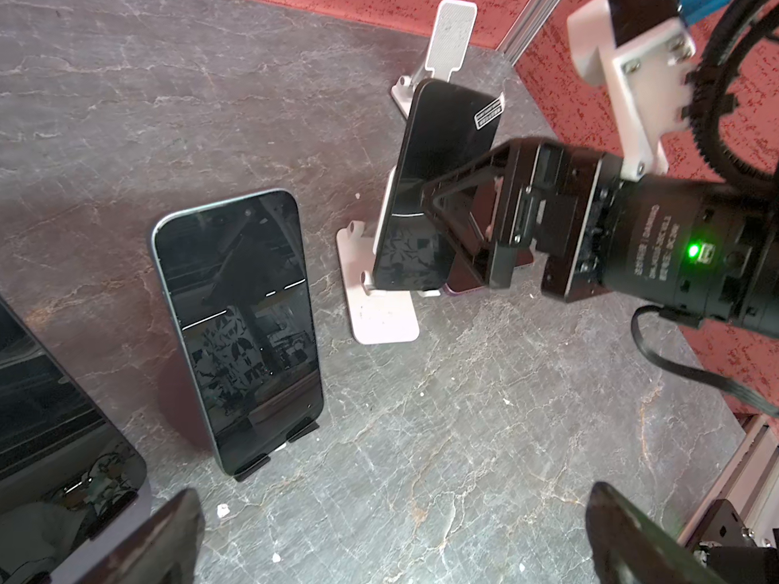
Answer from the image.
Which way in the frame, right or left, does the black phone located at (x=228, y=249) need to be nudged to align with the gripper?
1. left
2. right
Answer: 2. right
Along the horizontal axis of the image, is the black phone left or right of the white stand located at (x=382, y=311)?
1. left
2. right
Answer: 1. left
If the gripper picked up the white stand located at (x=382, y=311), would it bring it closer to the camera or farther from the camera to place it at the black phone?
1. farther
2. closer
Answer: 2. closer
